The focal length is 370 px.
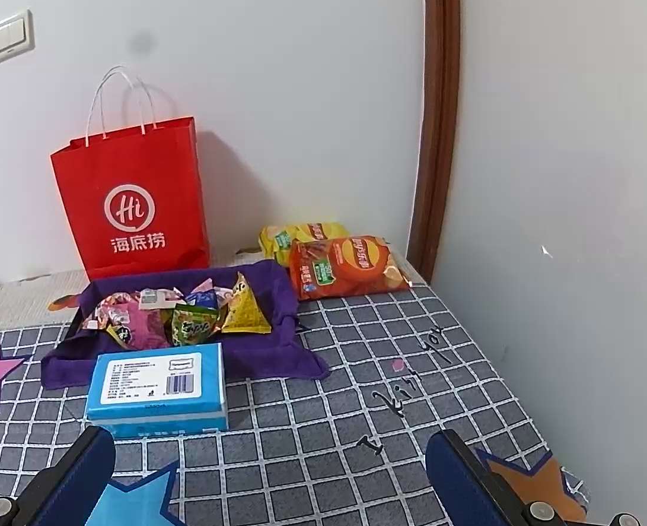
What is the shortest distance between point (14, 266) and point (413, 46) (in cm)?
94.0

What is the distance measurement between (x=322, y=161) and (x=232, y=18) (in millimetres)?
327

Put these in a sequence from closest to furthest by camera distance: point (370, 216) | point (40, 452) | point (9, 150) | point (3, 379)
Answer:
point (40, 452) → point (3, 379) → point (9, 150) → point (370, 216)

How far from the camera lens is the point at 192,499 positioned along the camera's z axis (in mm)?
278

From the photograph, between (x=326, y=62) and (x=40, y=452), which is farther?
(x=326, y=62)

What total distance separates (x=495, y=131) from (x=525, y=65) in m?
0.145

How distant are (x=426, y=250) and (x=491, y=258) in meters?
0.201

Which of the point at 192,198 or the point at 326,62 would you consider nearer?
the point at 192,198

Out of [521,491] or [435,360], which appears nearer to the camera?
[521,491]

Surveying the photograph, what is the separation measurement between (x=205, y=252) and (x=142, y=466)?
37.8 centimetres

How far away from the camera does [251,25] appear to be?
1.753ft

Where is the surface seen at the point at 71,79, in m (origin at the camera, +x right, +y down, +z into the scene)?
(-0.413, -0.347, 0.468)

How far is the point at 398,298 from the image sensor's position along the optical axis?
1.960 ft

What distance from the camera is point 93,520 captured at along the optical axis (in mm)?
232

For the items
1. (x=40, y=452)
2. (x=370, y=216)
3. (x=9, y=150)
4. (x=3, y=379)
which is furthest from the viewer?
(x=370, y=216)

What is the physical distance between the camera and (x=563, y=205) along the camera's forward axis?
45.9 centimetres

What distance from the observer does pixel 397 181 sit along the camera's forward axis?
77.2cm

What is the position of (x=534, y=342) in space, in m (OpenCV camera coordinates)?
(0.364, 0.116, 0.538)

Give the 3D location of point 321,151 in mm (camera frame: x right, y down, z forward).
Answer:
(0, -219, 691)

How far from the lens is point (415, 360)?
476 mm

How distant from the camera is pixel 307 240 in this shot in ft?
2.141

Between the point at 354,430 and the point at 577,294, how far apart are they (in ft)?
1.254

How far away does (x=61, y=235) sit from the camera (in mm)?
592
